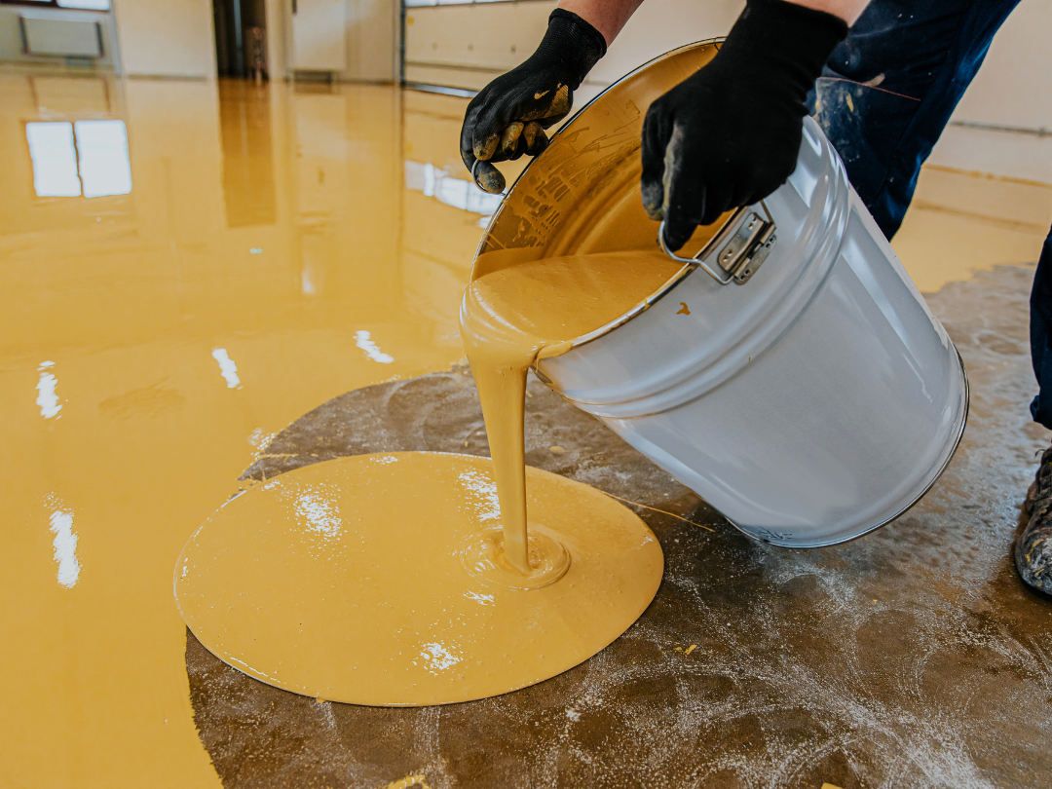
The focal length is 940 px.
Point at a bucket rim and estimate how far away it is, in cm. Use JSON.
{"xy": [683, 270], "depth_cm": 61.7}
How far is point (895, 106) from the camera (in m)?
1.02
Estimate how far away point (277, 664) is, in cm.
72.1
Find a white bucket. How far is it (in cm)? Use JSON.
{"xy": [757, 346], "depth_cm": 66.9}
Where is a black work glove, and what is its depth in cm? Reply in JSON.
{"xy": [528, 99], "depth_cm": 83.1}
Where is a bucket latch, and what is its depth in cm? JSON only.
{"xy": [733, 246], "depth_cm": 62.5}
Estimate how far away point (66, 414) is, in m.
1.03
